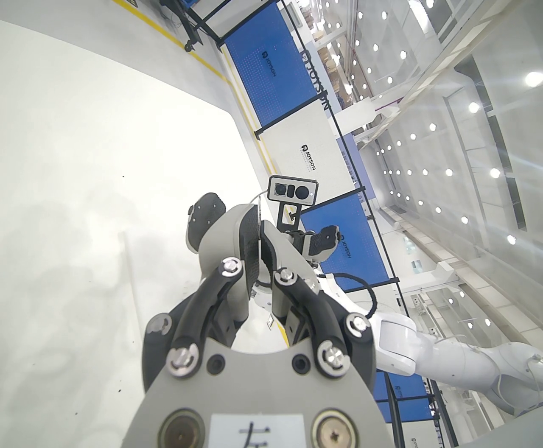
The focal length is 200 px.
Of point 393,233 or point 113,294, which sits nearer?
point 113,294

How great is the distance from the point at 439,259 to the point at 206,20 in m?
6.850

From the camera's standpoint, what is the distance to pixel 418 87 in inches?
174.73

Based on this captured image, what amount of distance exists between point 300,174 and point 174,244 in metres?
2.999

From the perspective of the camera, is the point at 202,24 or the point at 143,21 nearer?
the point at 143,21

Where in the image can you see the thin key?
(258, 213)

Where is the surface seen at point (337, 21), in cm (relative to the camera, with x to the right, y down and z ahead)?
(204.9, -563.9, 525.0)

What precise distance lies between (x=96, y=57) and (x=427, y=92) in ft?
21.448

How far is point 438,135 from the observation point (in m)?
4.688

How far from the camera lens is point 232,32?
284.4 cm

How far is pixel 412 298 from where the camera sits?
5.331 metres

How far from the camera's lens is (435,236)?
18.765ft

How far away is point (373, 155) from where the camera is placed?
6.279m

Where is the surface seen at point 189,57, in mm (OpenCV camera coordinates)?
(-781, -1744, 2040)

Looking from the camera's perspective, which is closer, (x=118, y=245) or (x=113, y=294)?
(x=113, y=294)

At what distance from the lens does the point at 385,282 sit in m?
3.017

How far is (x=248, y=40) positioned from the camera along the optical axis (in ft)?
9.230

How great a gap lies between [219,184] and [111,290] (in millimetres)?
325
